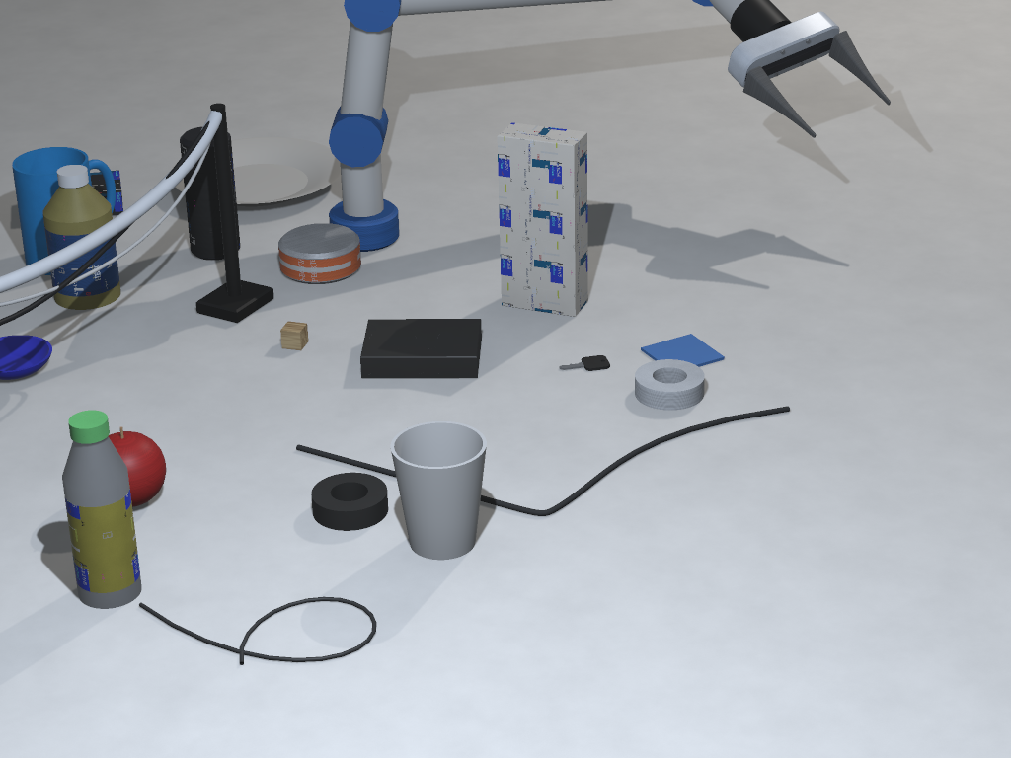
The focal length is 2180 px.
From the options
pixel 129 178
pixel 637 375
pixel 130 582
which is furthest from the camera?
pixel 129 178

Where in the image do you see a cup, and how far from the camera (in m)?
[440,486], 1.740 m

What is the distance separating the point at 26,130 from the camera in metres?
2.661

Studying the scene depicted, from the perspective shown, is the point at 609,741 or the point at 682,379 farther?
the point at 682,379

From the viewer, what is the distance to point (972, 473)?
1.887 meters

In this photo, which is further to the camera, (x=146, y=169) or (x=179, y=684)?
(x=146, y=169)

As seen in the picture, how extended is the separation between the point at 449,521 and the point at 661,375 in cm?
35.4

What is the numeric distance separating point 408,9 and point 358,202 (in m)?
0.216

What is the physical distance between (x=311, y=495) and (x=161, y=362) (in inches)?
13.16

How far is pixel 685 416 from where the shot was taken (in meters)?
1.989

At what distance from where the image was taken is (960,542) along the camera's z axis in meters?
1.789

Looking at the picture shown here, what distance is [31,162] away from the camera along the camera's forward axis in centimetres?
229.7

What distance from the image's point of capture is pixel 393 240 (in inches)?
91.85

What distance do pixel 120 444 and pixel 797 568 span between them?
1.884 ft

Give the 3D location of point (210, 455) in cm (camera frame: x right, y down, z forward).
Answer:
(-26.3, 6.8, 194.5)

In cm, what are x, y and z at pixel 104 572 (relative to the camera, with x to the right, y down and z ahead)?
(-31.6, 15.3, 171.6)

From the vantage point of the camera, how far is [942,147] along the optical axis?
100.24 inches

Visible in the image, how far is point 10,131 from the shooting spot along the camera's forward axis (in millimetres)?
2659
